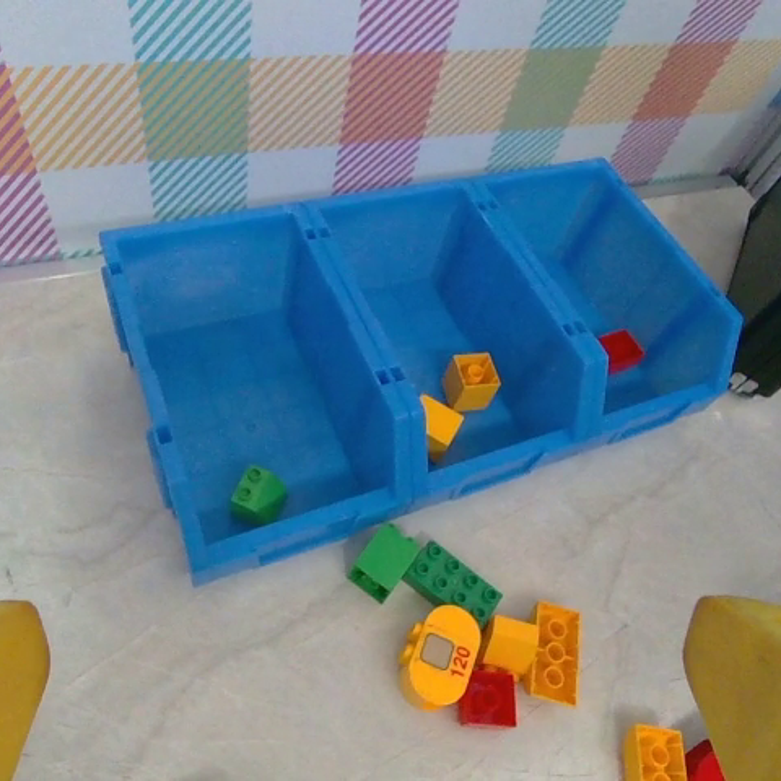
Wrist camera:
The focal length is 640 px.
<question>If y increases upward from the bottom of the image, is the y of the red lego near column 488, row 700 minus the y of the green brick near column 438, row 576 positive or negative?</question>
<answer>negative</answer>
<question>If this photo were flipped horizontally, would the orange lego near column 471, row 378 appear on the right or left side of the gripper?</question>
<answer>left</answer>
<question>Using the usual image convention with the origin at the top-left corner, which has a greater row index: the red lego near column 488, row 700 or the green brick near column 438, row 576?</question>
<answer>the red lego</answer>
